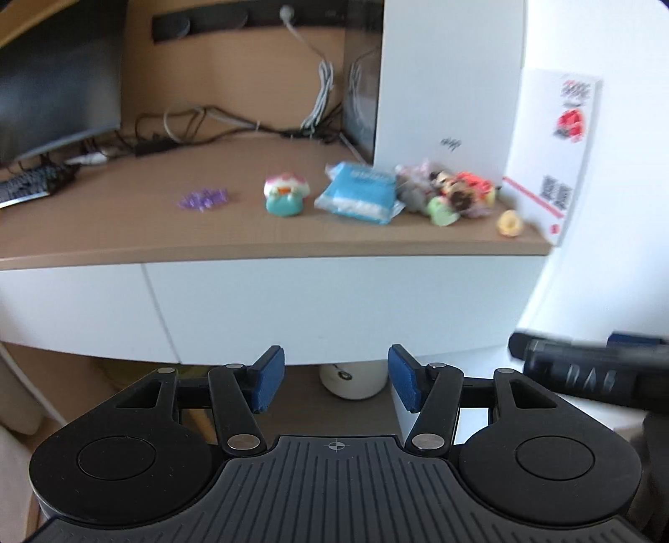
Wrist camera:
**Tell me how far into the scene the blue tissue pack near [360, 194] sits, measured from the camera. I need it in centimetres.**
Approx. 30.3 centimetres.

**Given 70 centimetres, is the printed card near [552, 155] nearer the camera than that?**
Yes.

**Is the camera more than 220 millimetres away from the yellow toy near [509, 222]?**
Yes.

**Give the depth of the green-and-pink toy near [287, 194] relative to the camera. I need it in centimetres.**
Approx. 31.1 centimetres.

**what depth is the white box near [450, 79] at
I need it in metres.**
Approx. 0.323 metres.

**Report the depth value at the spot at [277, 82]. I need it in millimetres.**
Approx. 635 millimetres.

